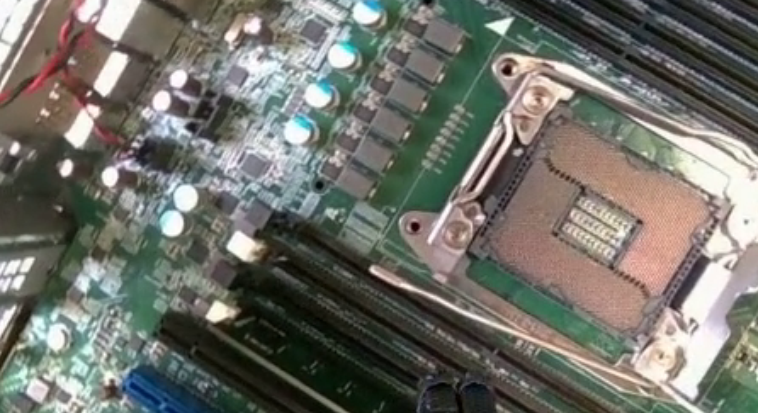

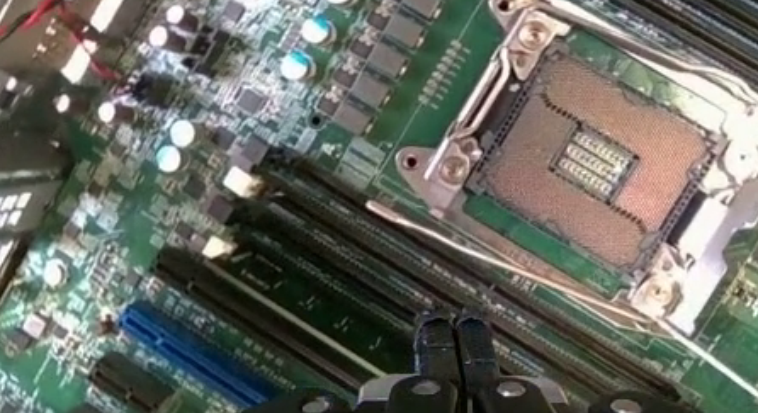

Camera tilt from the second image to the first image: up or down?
Up.
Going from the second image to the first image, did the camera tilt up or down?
Up.
